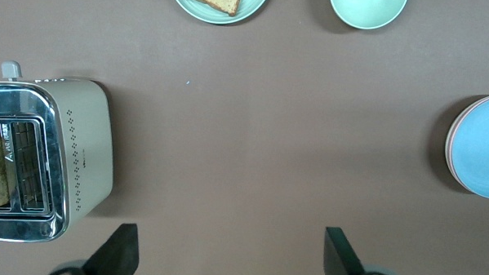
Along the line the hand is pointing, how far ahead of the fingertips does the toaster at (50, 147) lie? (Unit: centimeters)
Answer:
I'd say 30.0 cm.
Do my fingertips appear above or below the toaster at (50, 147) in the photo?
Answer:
The fingertips appear below the toaster at (50, 147) in the photo.
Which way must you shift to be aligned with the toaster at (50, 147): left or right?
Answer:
I'd say left.
